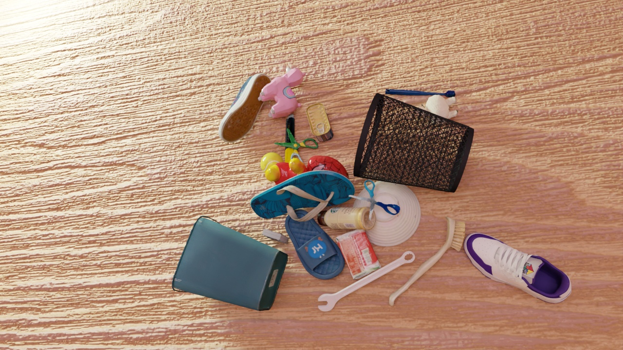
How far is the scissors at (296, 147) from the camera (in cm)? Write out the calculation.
Opposite edges: (284, 159), (318, 143)
True span parallel to the image plane ≈ 10.4 cm
Span in pixels = √((318 − 284)² + (159 − 143)²) = 38 px
Focal length ≈ 450 px
Distance from the camera = focal length × true span / span in pixels = 450 × 10.4 / 38 = 123.2 cm
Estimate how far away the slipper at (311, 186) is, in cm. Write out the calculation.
Opposite edges: (250, 204), (352, 182)
True span parallel to the image plane ≈ 26.6 cm
Span in pixels = √((352 − 250)² + (204 − 182)²) = 104 px
Distance from the camera = focal length × true span / span in pixels = 450 × 26.6 / 104 = 115.1 cm
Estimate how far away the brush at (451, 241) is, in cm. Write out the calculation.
Opposite edges: (455, 220), (393, 305)
True span parallel to the image plane ≈ 25.6 cm
Span in pixels = √((455 − 393)² + (305 − 220)²) = 105 px
Distance from the camera = focal length × true span / span in pixels = 450 × 25.6 / 105 = 109.7 cm
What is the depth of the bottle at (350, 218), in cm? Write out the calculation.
Opposite edges: (317, 218), (376, 218)
True span parallel to the image plane ≈ 14.9 cm
Span in pixels = 376 − 317 = 59 px
Distance from the camera = focal length × true span / span in pixels = 450 × 14.9 / 59 = 113.6 cm
